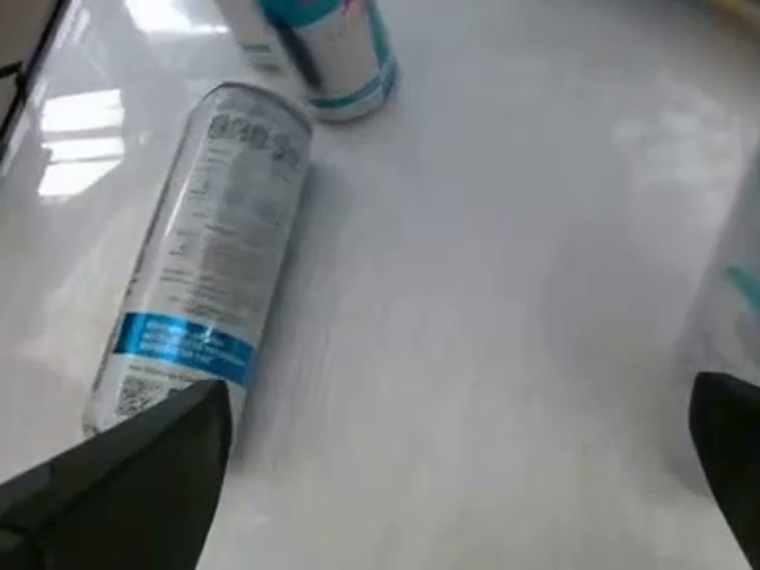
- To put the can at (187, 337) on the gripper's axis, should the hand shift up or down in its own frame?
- Down.
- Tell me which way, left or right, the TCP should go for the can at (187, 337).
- Left.
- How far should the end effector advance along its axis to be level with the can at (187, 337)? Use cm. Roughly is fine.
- 12 cm.
